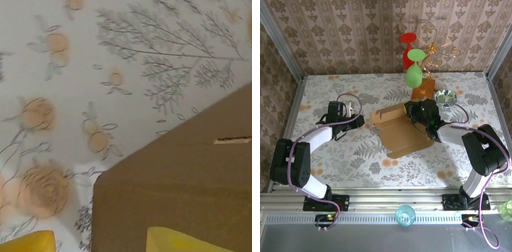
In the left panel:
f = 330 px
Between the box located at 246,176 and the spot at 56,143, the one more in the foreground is the box located at 246,176.
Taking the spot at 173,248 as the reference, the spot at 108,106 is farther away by 12.0 centimetres.
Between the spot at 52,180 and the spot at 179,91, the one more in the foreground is the spot at 52,180.
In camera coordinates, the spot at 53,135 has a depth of 17.4 centimetres.
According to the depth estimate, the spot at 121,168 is 18.3 centimetres from the camera.
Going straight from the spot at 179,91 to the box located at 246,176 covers 12.4 centimetres.
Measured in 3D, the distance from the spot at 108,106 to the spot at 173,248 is 12.9 centimetres.
